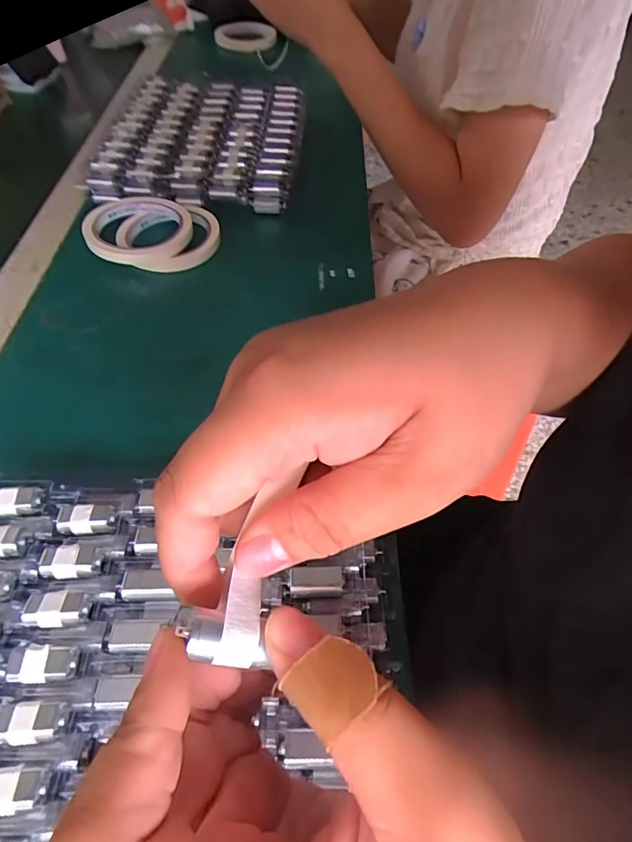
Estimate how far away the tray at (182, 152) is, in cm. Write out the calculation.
Edge pixels: (103, 141), (300, 155)
Physical size ≈ 22.8 cm
Size in the image = √((300 − 103)² + (155 − 141)²) = 197 px
Focal length ≈ 470 px
Depth = focal length × physical size / size in the image = 470 × 22.8 / 197 = 54.4 cm
